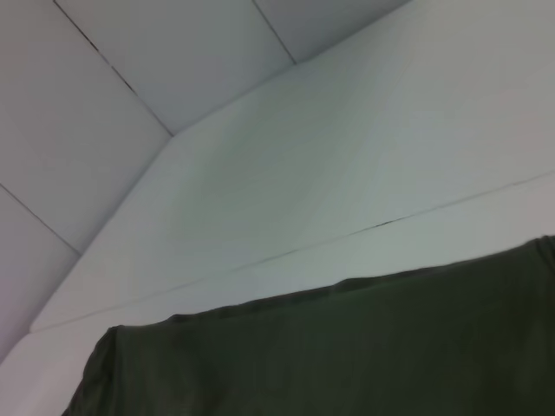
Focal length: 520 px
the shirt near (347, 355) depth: 14.6 inches
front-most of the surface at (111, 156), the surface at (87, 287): the surface at (87, 287)
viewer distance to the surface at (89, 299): 32.4 inches
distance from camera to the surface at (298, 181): 25.6 inches
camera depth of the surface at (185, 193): 35.6 inches
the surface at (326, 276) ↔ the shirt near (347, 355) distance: 4.1 inches
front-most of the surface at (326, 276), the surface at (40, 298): the surface at (326, 276)
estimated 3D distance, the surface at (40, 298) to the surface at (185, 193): 13.3 inches
